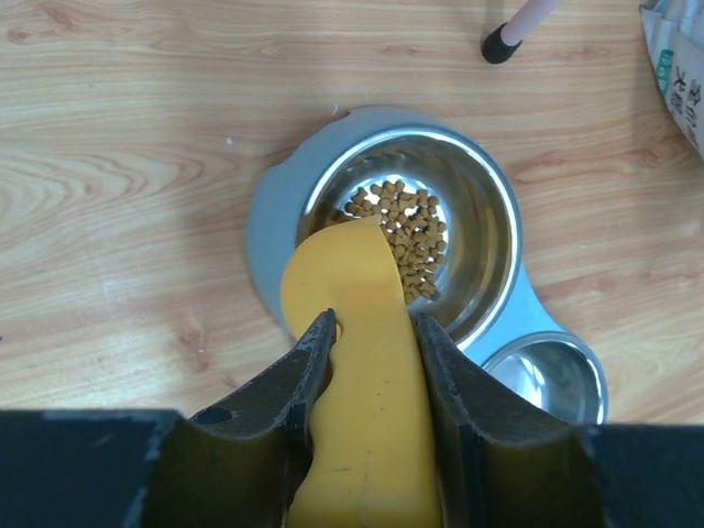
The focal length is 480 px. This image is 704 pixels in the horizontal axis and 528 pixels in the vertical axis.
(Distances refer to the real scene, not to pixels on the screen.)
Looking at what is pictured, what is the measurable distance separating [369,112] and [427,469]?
0.724 feet

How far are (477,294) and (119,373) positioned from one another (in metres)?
0.210

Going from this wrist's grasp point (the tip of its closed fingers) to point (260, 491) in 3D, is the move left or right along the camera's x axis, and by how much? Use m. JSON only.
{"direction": "left", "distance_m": 0.019}

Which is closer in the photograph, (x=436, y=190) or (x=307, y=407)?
(x=307, y=407)

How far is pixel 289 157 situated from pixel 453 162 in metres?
0.092

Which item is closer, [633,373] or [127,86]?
[127,86]

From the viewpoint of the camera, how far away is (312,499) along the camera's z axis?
0.073 metres

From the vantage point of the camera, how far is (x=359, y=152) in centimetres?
24.0

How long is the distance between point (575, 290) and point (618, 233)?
6.2cm

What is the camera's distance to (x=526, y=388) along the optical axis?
0.345 meters

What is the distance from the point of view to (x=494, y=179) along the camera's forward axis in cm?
26.5

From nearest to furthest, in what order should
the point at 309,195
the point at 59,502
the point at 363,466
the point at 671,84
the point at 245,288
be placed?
the point at 59,502, the point at 363,466, the point at 309,195, the point at 245,288, the point at 671,84

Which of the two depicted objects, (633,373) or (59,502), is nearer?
(59,502)

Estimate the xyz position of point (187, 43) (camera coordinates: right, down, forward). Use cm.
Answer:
(-8.6, -11.6, 25.5)

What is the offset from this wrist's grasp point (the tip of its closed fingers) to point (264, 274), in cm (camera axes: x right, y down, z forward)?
(-5.6, -1.3, 11.9)

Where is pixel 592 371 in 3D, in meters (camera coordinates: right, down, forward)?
(0.170, 0.076, 0.323)

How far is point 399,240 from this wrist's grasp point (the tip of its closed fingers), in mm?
146

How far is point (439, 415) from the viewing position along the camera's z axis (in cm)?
8.8

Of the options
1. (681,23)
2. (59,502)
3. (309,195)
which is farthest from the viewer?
(681,23)

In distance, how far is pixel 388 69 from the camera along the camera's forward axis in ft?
0.962

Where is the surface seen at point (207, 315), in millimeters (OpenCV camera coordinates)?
(-83, 29, 278)

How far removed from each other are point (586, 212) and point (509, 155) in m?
0.087

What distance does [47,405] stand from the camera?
258 mm

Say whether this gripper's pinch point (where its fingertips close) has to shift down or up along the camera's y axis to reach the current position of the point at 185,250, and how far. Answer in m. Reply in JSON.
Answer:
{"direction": "up", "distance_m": 0.026}

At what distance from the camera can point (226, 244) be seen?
0.276m

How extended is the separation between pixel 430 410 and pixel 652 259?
388 millimetres

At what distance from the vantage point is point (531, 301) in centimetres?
29.0
